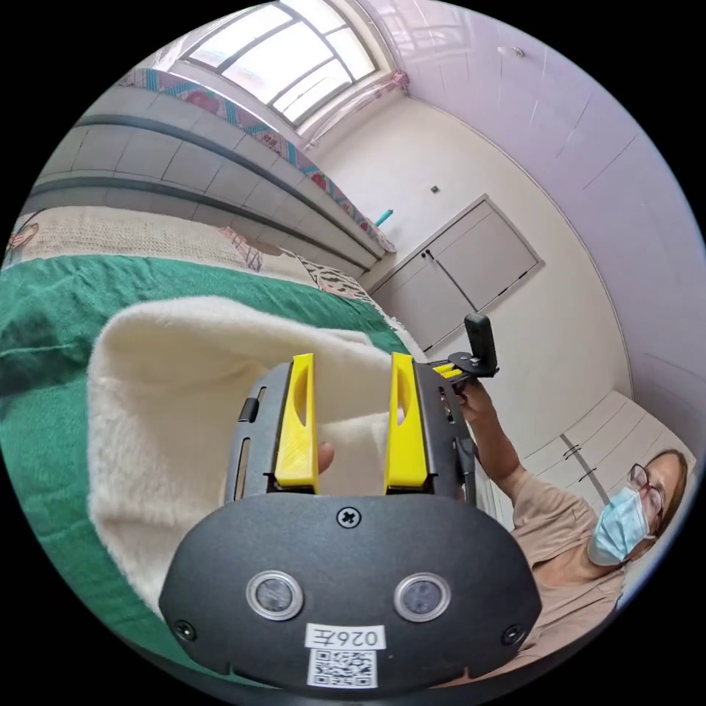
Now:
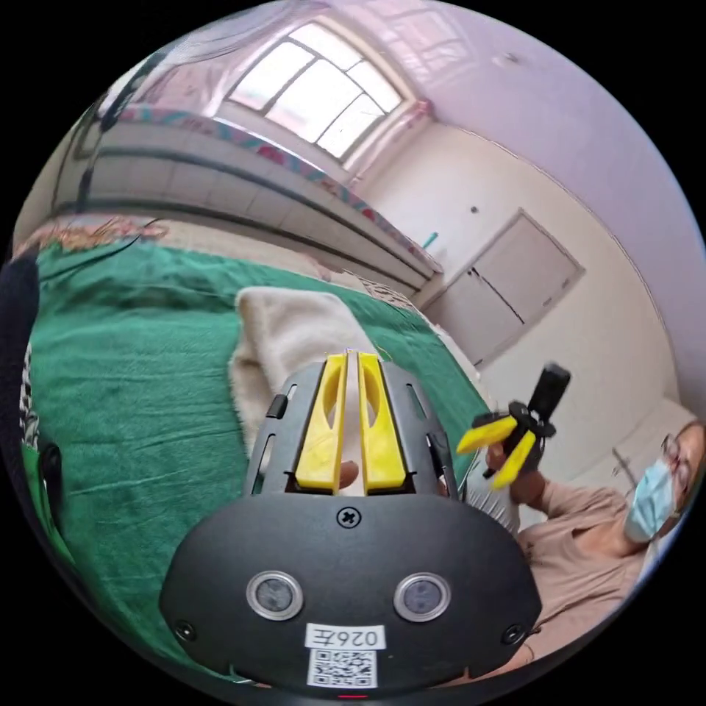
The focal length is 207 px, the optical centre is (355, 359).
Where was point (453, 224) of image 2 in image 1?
[410, 202]
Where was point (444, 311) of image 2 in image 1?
[393, 294]
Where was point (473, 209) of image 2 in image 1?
[434, 189]
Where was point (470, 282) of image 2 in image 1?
[423, 264]
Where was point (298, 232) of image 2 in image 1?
[228, 201]
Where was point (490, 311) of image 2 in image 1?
[442, 296]
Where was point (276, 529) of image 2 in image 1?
on the gripper
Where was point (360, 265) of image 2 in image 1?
[302, 241]
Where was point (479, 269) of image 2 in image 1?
[434, 252]
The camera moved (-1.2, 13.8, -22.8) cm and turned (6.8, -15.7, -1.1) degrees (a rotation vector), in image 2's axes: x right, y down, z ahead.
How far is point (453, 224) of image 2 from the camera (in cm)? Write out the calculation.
Match in image 1: (410, 202)
Lens distortion: too large to triangulate
Depth ~ 255.8 cm
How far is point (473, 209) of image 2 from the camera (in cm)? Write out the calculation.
Match in image 1: (434, 189)
Lens distortion: too large to triangulate
Depth ~ 232.1 cm
